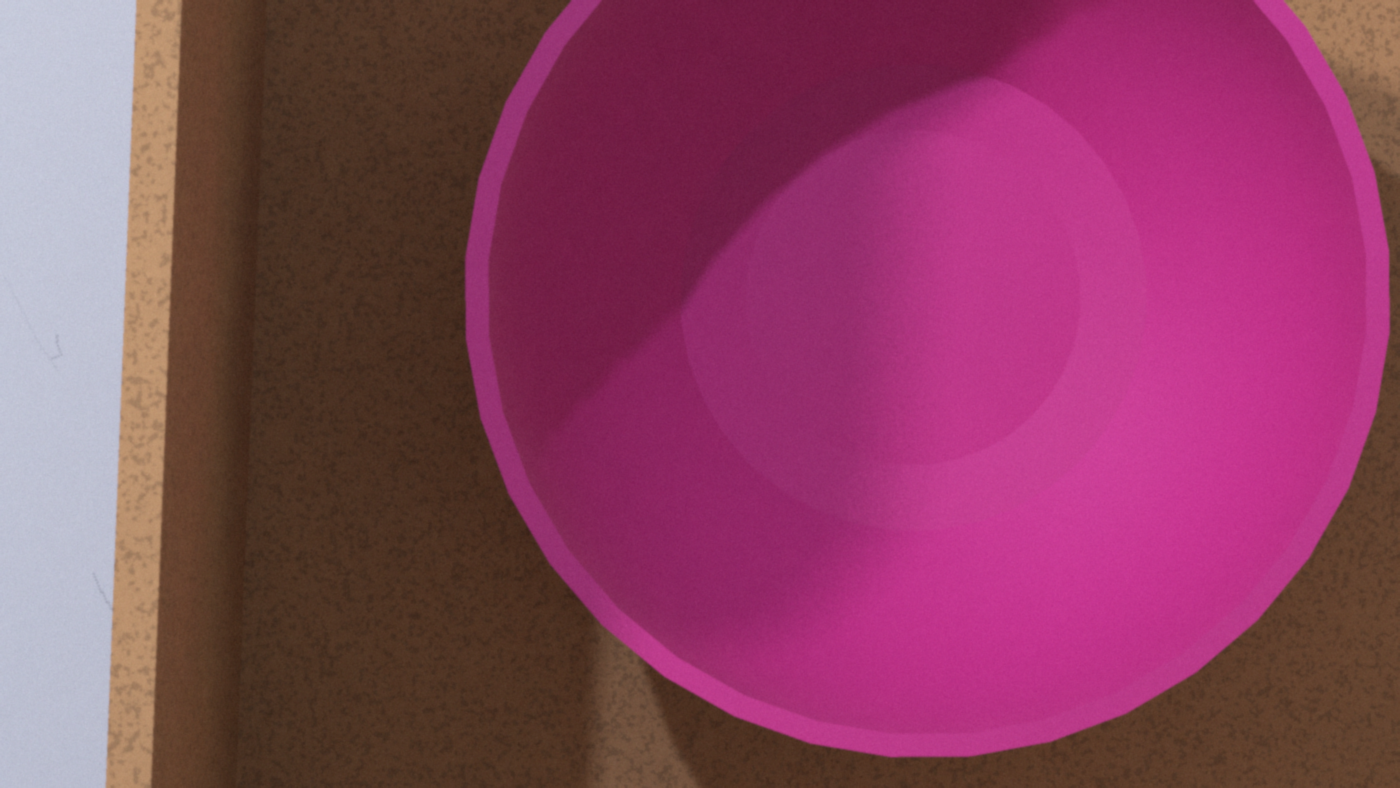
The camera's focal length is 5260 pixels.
Camera-to-bowl at (x=927, y=345) range?
Answer:
approx. 72.7 centimeters
Guess how far pixel (x=763, y=368) is from the lens.
Answer:
approx. 72.7 centimeters
Taking 200 centimeters as the threshold, is pixel (x=593, y=737) beyond it from the camera? (Y/N)
Answer:
N
